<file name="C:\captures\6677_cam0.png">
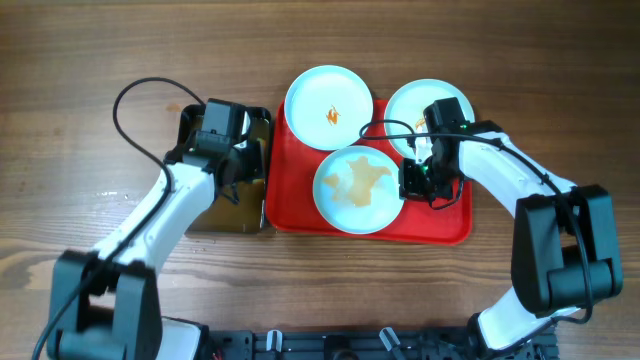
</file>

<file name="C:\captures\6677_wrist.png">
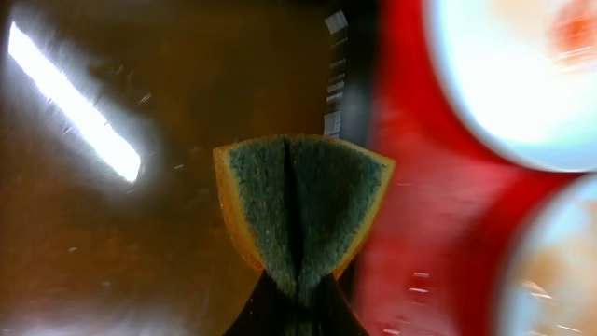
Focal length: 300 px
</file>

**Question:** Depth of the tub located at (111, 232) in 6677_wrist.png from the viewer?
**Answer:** About 14.4 centimeters

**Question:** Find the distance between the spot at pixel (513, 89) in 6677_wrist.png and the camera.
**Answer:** About 16.5 centimeters

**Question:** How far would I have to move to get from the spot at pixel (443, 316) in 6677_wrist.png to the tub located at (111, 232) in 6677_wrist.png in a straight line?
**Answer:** About 18.5 centimeters

